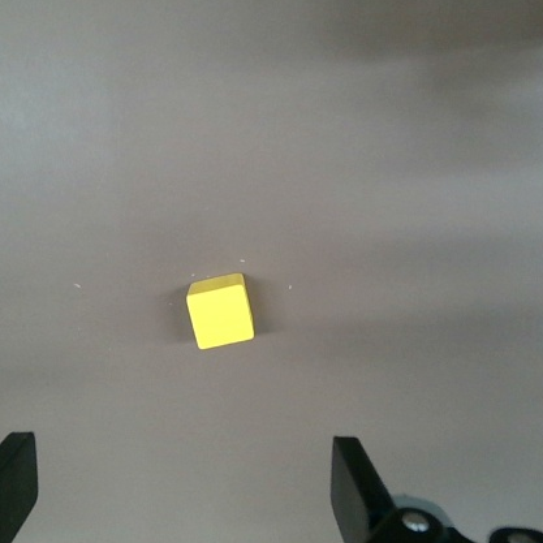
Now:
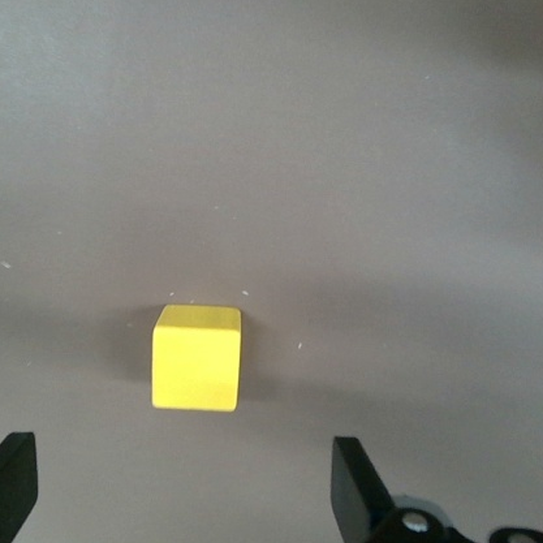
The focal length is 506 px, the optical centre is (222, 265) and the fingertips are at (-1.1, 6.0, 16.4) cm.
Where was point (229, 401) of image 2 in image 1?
[249, 333]
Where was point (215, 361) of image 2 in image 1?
[231, 308]
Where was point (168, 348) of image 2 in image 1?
[199, 307]
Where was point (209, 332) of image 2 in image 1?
[222, 290]
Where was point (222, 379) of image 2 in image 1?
[239, 318]
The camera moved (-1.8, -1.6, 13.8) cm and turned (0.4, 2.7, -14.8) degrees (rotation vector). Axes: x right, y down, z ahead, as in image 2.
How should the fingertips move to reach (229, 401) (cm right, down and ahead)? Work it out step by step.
In image 1: (249, 333)
Lens distortion: small
With the camera's turn undone = (249, 333) rotated by (-0.4, -2.7, 14.8) degrees = (207, 338)
Disparity in y = 338 − 401 = -63 px
Pixels from centre = 338 − 265 = 73 px
Depth = (focal length × move down − pixels from centre × move ahead) ÷ disparity = (506 × (-1.6) − 73 × 13.8) ÷ (-63) = (-809.6 − 1007.4) ÷ (-63) = -1817 ÷ (-63) = 28.8 cm
Right of the camera = (x − centre x) × depth ÷ focal length = (229 − 222) × 28.8 ÷ 506 = 0.4 cm
Down from the camera = (y − centre y) × depth ÷ focal length = (401 − 265) × 28.8 ÷ 506 = 7.7 cm
Offset = (right, down, depth) − fingertips = (0.4, 7.7, 28.8) − (-1.1, 6.0, 16.4) = (1.5, 1.7, 12.4) cm
Between the fingers? no
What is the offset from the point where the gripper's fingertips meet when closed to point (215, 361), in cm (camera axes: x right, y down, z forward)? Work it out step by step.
In image 1: (231, 308)
Lens distortion: small
With the camera's turn undone = (231, 308) rotated by (-0.4, -2.7, 14.8) degrees = (196, 309)
Disparity in y = 309 − 361 = -52 px
Pixels from centre = 309 − 265 = 44 px
Depth = (focal length × move down − pixels from centre × move ahead) ÷ disparity = (506 × (-1.6) − 44 × 13.8) ÷ (-52) = (-809.6 − 607.2) ÷ (-52) = -1416.8 ÷ (-52) = 27.2 cm
Right of the camera = (x − centre x) × depth ÷ focal length = (215 − 222) × 27.2 ÷ 506 = -0.4 cm
Down from the camera = (y − centre y) × depth ÷ focal length = (361 − 265) × 27.2 ÷ 506 = 5.2 cm
Offset = (right, down, depth) − fingertips = (-0.4, 5.2, 27.2) − (-1.1, 6.0, 16.4) = (0.7, -0.8, 10.8) cm
Between the fingers? no
